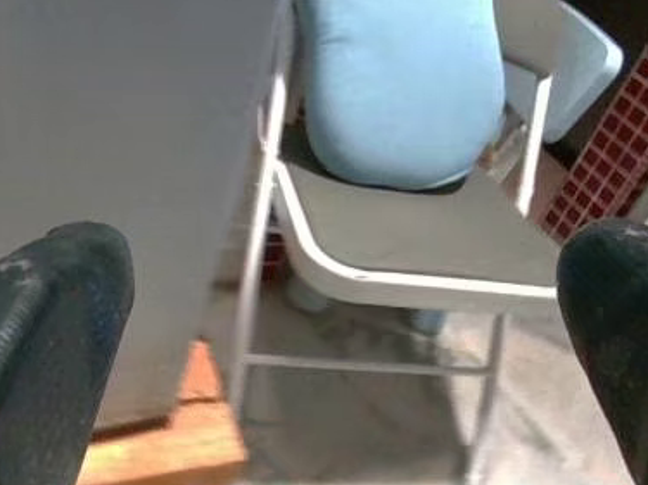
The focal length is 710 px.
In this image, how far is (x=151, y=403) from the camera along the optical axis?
2.441 ft

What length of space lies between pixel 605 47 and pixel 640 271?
1113 millimetres

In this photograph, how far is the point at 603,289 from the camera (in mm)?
93

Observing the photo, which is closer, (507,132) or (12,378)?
(12,378)

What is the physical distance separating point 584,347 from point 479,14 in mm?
913

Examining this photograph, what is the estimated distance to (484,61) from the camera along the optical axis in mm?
955

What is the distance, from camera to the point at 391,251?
2.718ft

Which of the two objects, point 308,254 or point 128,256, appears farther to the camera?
point 308,254

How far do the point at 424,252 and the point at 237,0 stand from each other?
42.9 cm

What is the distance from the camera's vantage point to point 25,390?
0.066m

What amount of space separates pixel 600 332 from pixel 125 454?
727mm

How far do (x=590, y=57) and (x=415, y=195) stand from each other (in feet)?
1.323

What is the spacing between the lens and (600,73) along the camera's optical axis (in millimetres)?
1080

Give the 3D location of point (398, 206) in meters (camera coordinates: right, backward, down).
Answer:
(0.094, -0.918, -0.048)

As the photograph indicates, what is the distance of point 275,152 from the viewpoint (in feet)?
3.025

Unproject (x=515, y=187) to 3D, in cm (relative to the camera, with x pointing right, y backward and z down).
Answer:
(29.1, -108.5, -8.6)

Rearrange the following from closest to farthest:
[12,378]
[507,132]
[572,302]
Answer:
[12,378]
[572,302]
[507,132]

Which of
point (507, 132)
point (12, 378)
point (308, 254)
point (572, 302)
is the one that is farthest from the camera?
point (507, 132)

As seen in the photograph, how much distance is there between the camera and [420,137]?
942 mm

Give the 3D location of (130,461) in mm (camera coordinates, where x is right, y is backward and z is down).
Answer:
(-205, -739, 230)

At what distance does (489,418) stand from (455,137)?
0.433 meters

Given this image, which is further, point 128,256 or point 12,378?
point 128,256

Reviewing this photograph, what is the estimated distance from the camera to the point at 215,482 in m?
0.791
